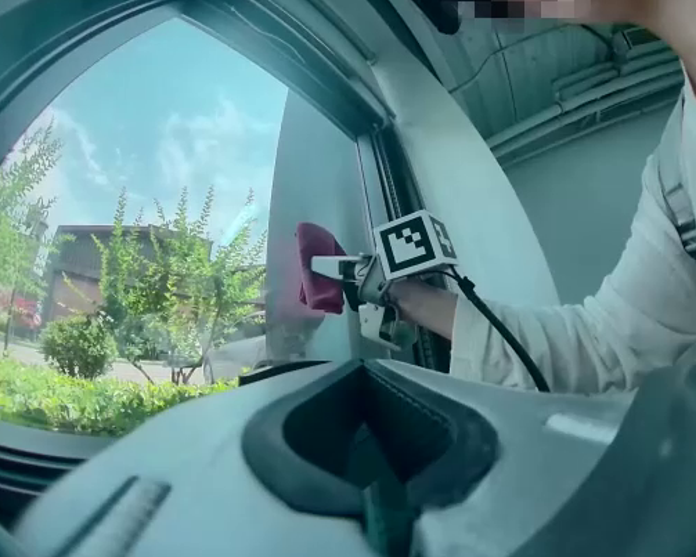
What's the depth of pixel <436, 136> in this frame (millimetres)?
Approximately 517 mm
Distance from camera to pixel <428, 149> minus distance to pixel <473, 141>: what is it (millimetres)?
Approximately 90 mm
Is pixel <328, 101> in front of pixel <494, 165>, as seen from the camera? True or false?
False
How far do you reckon pixel <501, 224> is from pixel <428, 149> (millimetres)?
Approximately 320 mm
Checking: how far is pixel <475, 275> from my camera right now (millimetres)?
Approximately 430 mm
